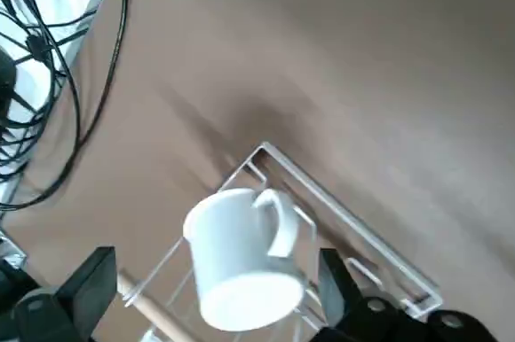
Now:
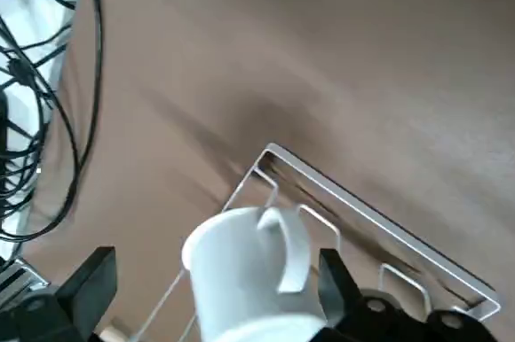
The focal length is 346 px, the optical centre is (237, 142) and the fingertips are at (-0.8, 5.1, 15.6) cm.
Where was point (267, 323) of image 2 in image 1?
[256, 277]
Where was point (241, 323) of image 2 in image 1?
[235, 276]
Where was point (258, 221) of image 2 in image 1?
[255, 200]
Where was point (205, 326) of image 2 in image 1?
[201, 280]
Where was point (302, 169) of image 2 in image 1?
[290, 167]
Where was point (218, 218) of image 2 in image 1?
[218, 195]
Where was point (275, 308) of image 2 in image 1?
[264, 267]
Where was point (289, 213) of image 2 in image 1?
[283, 194]
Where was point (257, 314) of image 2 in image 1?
[247, 270]
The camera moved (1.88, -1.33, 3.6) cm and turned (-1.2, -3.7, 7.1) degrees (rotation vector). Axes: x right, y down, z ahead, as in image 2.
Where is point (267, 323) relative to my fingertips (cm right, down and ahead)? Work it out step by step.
Same point in image 1: (256, 277)
Lens distortion: small
Corrected for the turn = (256, 277) rotated by (1.2, 3.7, -7.1) degrees = (294, 265)
Shift in y = 265 - 323 = -58 px
Pixels from centre = 265 - 142 = 123 px
Depth = (focal length * move down - pixels from centre * move ahead) / shift = (346 * (-1.33) - 123 * 3.6) / (-58) = (-460.18 - 442.8) / (-58) = -902.98 / (-58) = 15.6 cm
Right of the camera = (x - centre x) * depth / focal length = (267 - 237) * 15.6 / 346 = 1.4 cm
Down from the camera = (y - centre y) * depth / focal length = (323 - 142) * 15.6 / 346 = 8.2 cm
From the fingertips = (right, down, depth) - fingertips = (1.4, 8.2, 15.6) - (-0.8, 5.1, 15.6) = (2.2, 3.1, 0.0) cm
Between the fingers? no
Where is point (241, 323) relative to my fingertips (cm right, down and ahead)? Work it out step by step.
Same point in image 1: (235, 276)
Lens distortion: small
Corrected for the turn = (235, 276) rotated by (1.2, 3.7, -7.1) degrees = (273, 266)
Shift in y = 266 - 323 = -57 px
Pixels from centre = 266 - 142 = 124 px
Depth = (focal length * move down - pixels from centre * move ahead) / shift = (346 * (-1.33) - 124 * 3.6) / (-57) = (-460.18 - 446.4) / (-57) = -906.58 / (-57) = 15.9 cm
Right of the camera ≈ 0.2 cm
Down from the camera ≈ 8.5 cm
From the fingertips = (right, down, depth) - fingertips = (0.2, 8.5, 15.9) - (-0.8, 5.1, 15.6) = (1.0, 3.4, 0.3) cm
Between the fingers? no
